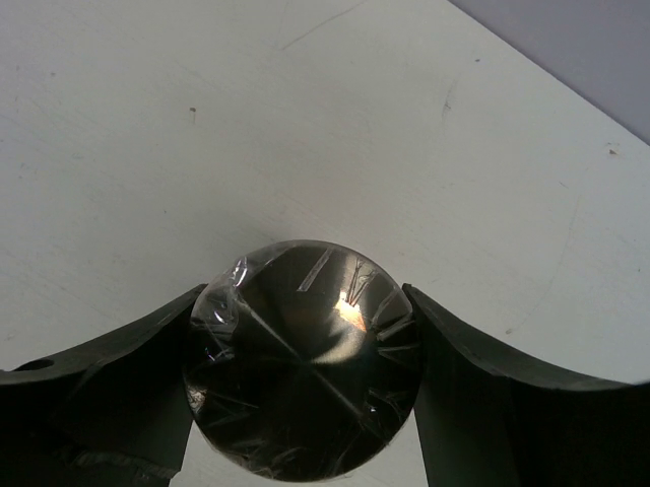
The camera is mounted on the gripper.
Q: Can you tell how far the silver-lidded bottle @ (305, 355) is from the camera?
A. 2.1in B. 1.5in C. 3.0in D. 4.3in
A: D
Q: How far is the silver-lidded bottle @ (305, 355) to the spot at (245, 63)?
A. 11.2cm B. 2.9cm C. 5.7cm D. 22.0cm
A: D
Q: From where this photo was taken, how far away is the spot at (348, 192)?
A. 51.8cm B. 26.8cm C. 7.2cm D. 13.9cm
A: B
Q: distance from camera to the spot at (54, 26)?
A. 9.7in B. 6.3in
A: A
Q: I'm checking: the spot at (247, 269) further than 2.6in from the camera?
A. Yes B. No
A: A
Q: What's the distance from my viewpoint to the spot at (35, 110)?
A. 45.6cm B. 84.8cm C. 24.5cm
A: C
